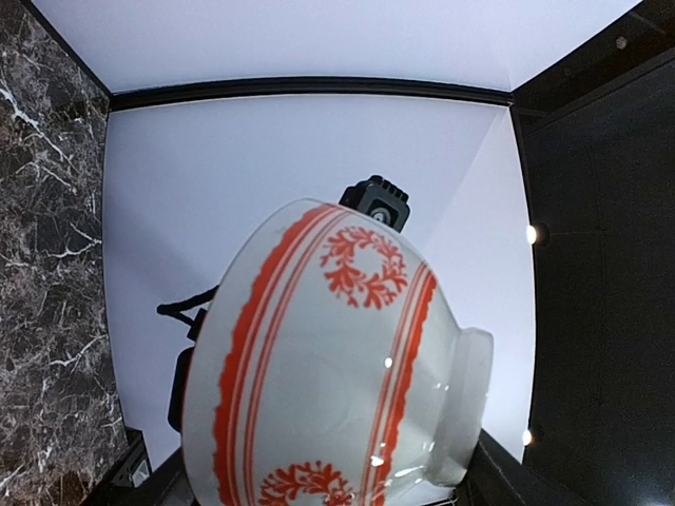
camera-to-bowl near (338, 358) distance = 6.9 cm
farther from viewpoint the spot at pixel (403, 341) vs the spot at pixel (32, 209) = the spot at pixel (32, 209)
estimated depth of the spot at pixel (134, 182) = 67.9 cm
nearer to lens (the spot at pixel (69, 158) / the spot at pixel (334, 264)) = the spot at pixel (334, 264)
the spot at pixel (363, 356) camera range = 7.0 cm
depth reading for the spot at pixel (359, 361) = 6.9 cm
